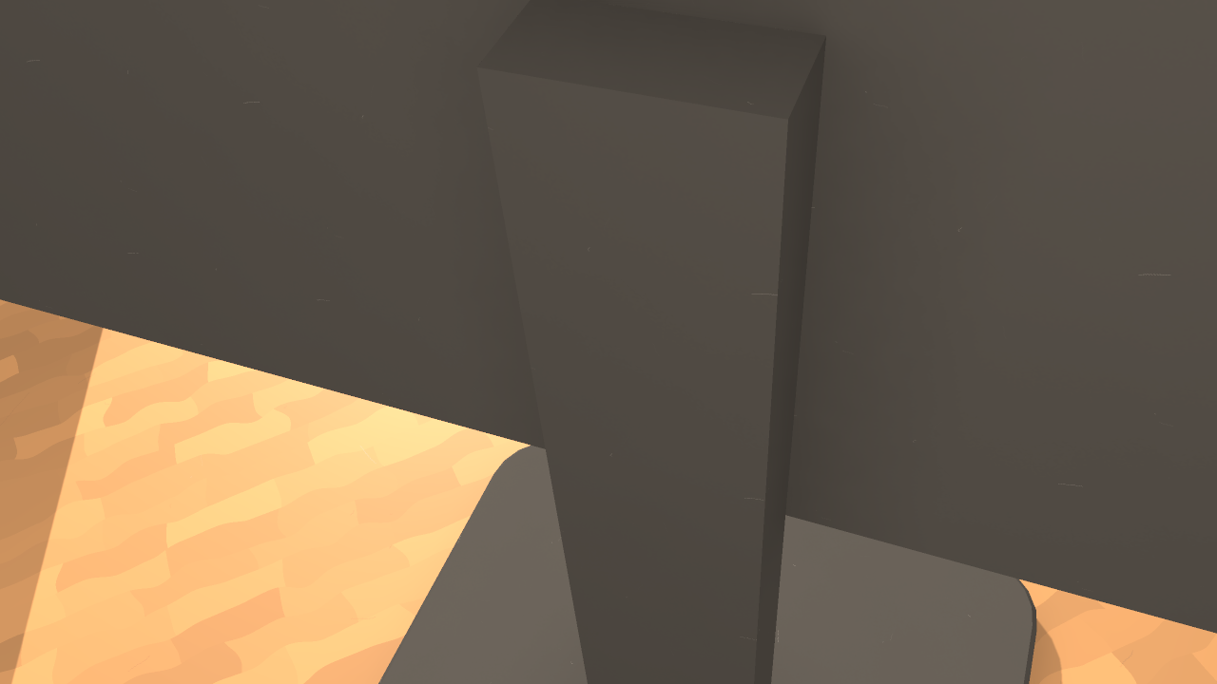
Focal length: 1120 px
Q1. Please give distance of the surface at (927, 536) from the surface at (235, 412). Reply in plain English.
A1. It comes to 13.5 in.

Q2. Is the distance from the camera to the surface at (794, 141) greater than the distance to the surface at (301, 478)?
A2. no

Q3. What is the depth value of the surface at (235, 412)? Reply in plain English.
A3. The camera is 20.3 in from the surface at (235, 412).

Q4. From where the camera sits, does the surface at (778, 624) lie nearer than the surface at (927, 536)?
A4. no

Q5. From the camera, how far is the surface at (742, 675)? Reply in plain English.
A5. The surface at (742, 675) sits about 12.6 in away.

Q6. Can you measure the surface at (778, 624) to the surface at (794, 141)? Reply in plain English.
A6. That's roughly 10.5 in.

Q7. Depth of the surface at (908, 348) from the viewer? Reply in plain English.
A7. That's 9.4 in.

